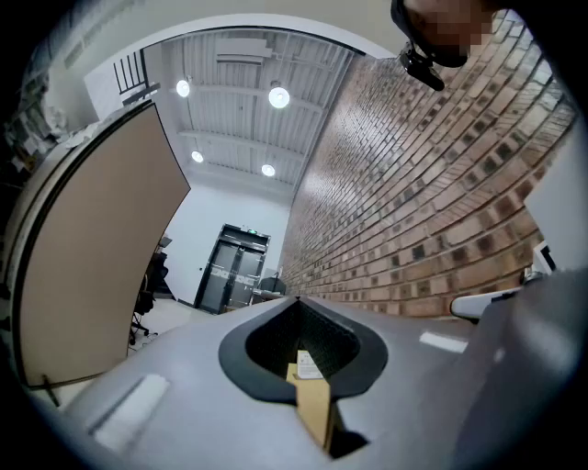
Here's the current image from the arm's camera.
Quick one: depth of point (299, 209) in metres?
Answer:
3.28
Could you estimate how far point (220, 264) is from the camera in metres?
Answer:
4.12
In the actual world, point (192, 201) is how far from point (299, 209) in metres?
Answer:
4.20
How long would a straight line from point (220, 264) to point (235, 177) be in metres?
Answer:
3.60
I want to know how far point (235, 177) is from the camera. (in metres)
Answer:
5.36
I need the actual distance from point (226, 277) to point (305, 119), not the on-screen one. (in metres)
Answer:
5.47
Need to know the nearer one: point (305, 119) or point (192, 201).
Answer:
point (305, 119)
Say the depth of point (226, 277). (in metres)
Answer:
4.02
